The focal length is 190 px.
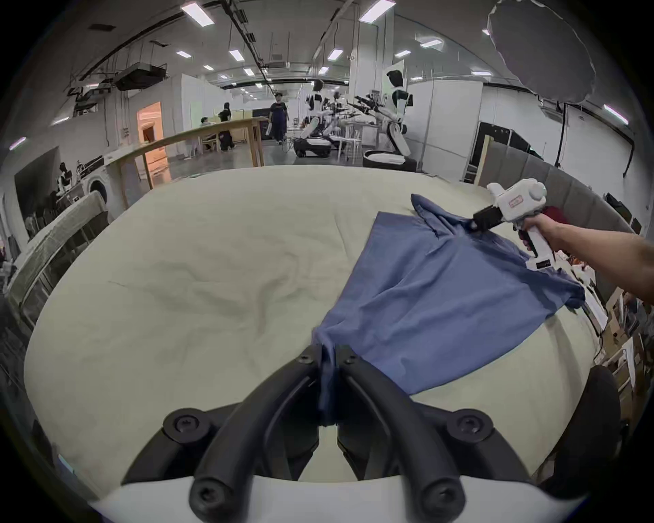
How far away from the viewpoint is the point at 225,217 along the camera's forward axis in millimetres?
410

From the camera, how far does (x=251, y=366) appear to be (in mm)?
164

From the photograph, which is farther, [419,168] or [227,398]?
[419,168]

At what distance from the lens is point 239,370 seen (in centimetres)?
15.9

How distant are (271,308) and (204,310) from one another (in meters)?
0.090

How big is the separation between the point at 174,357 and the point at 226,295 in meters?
0.107

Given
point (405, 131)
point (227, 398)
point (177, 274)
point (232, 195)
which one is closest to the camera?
point (227, 398)

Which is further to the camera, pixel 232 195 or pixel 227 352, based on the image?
pixel 232 195

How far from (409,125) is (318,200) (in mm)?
3818

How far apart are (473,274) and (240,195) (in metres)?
0.609

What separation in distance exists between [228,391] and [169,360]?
0.085 metres

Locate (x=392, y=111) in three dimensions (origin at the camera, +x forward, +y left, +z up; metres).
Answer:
(1.753, -0.766, 1.781)

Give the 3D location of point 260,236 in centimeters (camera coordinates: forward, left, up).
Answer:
(34.6, 12.6, 4.7)

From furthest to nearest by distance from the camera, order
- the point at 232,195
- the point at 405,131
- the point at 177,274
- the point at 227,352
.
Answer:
the point at 405,131 > the point at 232,195 > the point at 177,274 > the point at 227,352

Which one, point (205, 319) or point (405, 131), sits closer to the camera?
point (205, 319)

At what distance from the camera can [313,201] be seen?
0.484 metres

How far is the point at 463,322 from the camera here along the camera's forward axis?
18.0 centimetres

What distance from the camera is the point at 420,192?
0.634m

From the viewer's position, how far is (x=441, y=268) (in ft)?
0.900

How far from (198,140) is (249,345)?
697.2 centimetres

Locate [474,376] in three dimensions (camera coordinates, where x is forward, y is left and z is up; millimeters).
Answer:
(151, -166, -129)

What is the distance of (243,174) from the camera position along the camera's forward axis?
724 millimetres

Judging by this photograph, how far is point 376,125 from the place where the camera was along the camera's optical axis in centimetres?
299.1
